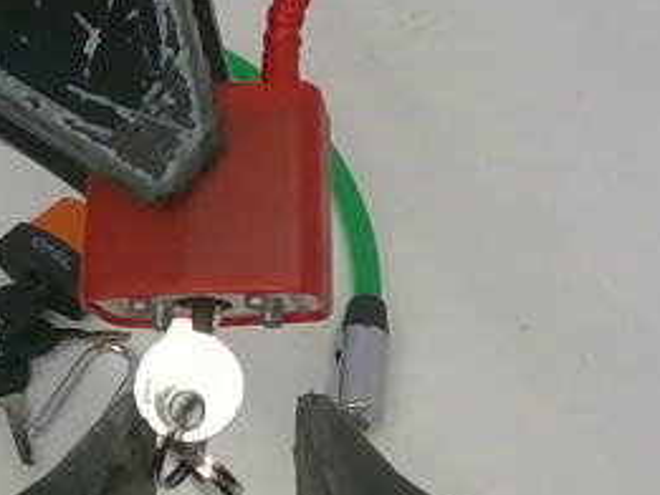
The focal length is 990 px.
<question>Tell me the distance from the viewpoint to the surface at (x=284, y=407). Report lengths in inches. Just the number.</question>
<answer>15.4</answer>
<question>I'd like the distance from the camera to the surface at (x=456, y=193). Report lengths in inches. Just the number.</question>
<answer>19.1</answer>
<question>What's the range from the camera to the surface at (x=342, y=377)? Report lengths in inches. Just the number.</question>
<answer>15.2</answer>
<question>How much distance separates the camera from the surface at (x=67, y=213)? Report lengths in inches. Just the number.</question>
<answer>16.0</answer>
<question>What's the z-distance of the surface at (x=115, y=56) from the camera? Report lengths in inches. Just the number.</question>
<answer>5.2</answer>
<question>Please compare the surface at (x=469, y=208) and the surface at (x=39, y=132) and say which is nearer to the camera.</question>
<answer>surface at (x=39, y=132)</answer>
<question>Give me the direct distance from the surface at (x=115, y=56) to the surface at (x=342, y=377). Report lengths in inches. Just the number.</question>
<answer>10.5</answer>
